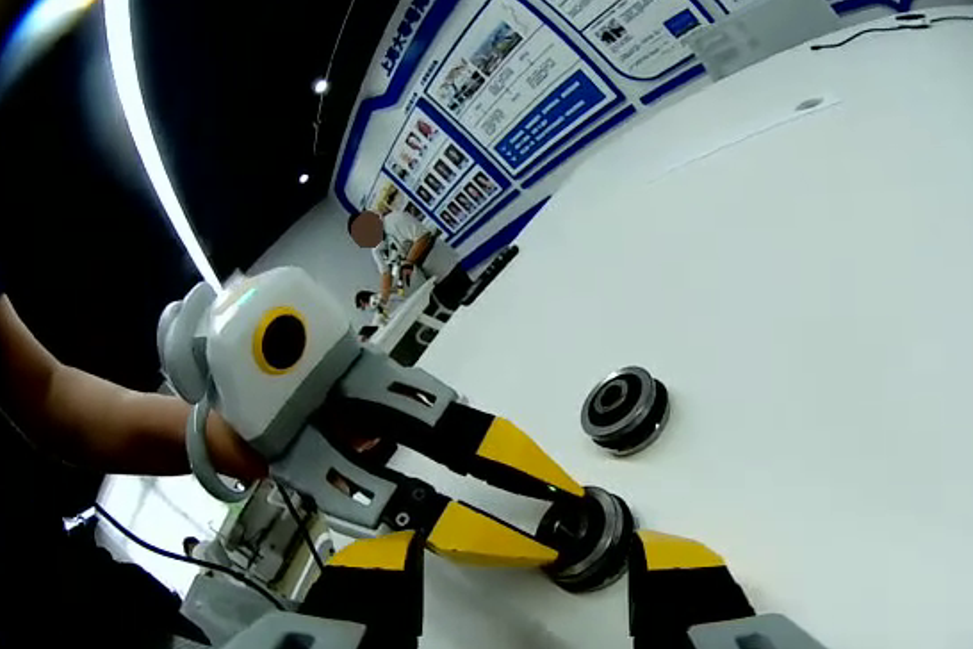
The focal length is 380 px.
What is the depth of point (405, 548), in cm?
8.8
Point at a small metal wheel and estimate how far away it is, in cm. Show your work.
Location: (628, 407)
Edges: (596, 443), (659, 380)
Size in the image = √((659 - 596)² + (443 - 380)²) = 89 px
True size ≈ 4.1 cm
Depth = focal length × true size / size in the image = 380 × 4.1 / 89 = 17.5 cm
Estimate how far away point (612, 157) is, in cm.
79.4
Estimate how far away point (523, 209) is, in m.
2.996
